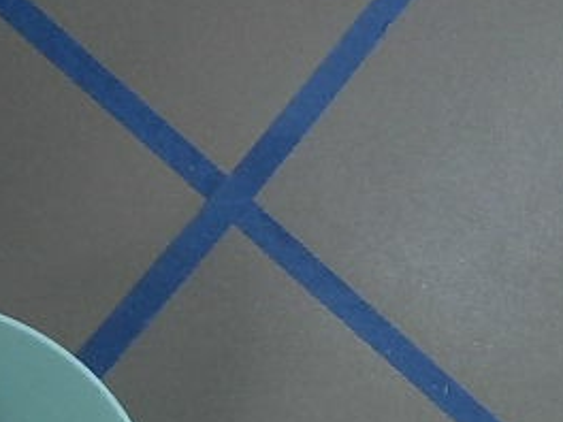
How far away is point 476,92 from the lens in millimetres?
339

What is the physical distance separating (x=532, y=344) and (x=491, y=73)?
91 millimetres

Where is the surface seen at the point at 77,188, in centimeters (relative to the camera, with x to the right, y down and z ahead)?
(-5.8, -0.7, 27.9)

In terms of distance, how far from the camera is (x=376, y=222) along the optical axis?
0.31 m

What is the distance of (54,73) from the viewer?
0.29m

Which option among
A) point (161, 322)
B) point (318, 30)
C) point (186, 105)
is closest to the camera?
point (161, 322)

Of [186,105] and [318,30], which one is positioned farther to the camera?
[318,30]

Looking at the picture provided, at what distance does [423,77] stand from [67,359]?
0.546 feet

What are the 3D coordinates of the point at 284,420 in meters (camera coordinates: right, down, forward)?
(0.001, 0.061, 0.282)

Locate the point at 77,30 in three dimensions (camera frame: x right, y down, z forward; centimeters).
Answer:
(-6.0, -5.3, 29.3)

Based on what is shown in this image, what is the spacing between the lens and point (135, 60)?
0.30 metres

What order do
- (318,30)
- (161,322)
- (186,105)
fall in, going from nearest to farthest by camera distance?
(161,322)
(186,105)
(318,30)

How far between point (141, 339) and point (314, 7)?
4.85 inches

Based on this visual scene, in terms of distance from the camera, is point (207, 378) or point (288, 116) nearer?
point (207, 378)

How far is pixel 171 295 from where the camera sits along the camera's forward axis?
281 millimetres

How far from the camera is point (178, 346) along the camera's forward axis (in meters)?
0.28

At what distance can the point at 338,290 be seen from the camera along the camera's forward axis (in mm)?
300

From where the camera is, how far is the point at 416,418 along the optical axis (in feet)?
0.98

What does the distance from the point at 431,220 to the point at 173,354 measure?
0.316 feet

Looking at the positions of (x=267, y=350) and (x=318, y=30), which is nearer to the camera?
(x=267, y=350)

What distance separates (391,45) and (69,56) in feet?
0.35

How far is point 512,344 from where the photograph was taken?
1.040 ft
